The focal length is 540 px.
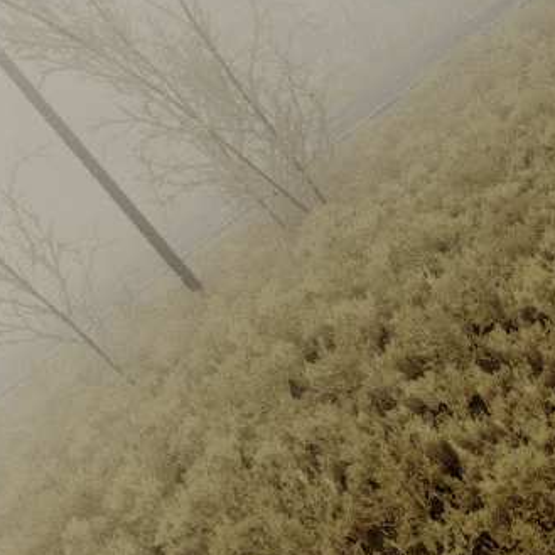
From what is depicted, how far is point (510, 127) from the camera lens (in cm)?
845

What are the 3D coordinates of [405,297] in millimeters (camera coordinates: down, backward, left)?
(232, -7056, -1700)

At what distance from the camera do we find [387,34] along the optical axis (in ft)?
91.4

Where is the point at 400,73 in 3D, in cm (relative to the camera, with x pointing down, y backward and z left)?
(-818, -2025, -493)

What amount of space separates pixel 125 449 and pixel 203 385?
1.42m

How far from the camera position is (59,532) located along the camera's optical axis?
25.8ft

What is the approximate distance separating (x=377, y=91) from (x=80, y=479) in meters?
16.9

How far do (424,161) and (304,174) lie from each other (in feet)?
8.86

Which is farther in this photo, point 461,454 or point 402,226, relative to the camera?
point 402,226

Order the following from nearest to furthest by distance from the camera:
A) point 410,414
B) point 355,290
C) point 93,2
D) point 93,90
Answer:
point 410,414, point 355,290, point 93,2, point 93,90

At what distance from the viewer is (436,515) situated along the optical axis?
4511 mm

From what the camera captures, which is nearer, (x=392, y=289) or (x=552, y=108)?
(x=392, y=289)

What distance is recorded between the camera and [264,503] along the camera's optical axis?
5.73 meters

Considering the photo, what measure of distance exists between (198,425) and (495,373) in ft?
14.5

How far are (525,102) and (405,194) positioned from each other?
104 inches

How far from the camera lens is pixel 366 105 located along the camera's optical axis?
19313 mm

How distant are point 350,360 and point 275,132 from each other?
675 centimetres

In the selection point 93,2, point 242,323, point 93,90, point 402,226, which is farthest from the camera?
point 93,90

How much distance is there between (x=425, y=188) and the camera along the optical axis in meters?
9.02

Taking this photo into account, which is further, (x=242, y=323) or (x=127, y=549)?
(x=242, y=323)

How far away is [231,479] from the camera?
5.85m
